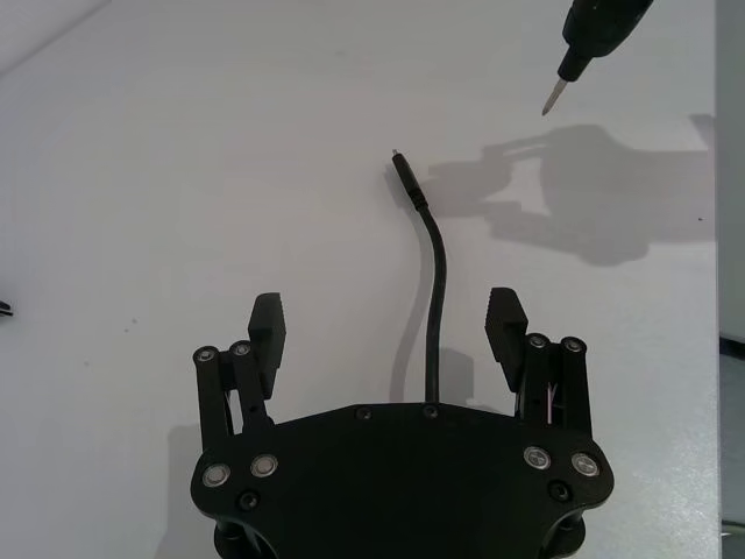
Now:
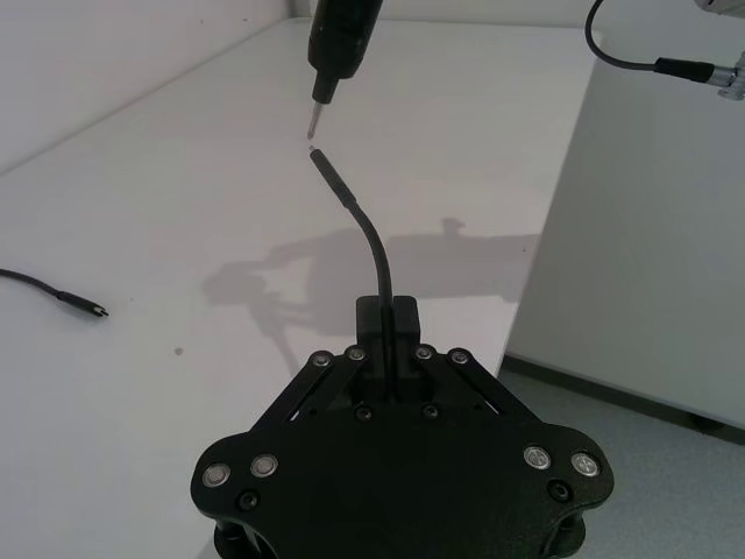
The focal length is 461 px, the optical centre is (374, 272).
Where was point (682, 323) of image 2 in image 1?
out of view
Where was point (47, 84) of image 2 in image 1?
out of view
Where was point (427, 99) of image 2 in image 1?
out of view
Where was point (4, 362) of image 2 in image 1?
out of view
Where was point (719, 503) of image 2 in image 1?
out of view
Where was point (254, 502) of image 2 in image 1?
on the gripper
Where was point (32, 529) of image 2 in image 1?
out of view
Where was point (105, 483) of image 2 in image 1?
out of view
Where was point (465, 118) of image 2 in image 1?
out of view
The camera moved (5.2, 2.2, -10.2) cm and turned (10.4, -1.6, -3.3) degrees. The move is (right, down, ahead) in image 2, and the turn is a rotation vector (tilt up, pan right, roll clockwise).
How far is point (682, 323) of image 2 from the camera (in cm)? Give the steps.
In image 1: out of view, so can't triangulate
Estimated depth ~ 71.2 cm
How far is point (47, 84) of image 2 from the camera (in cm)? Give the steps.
In image 1: out of view, so can't triangulate
Estimated depth ~ 46.1 cm
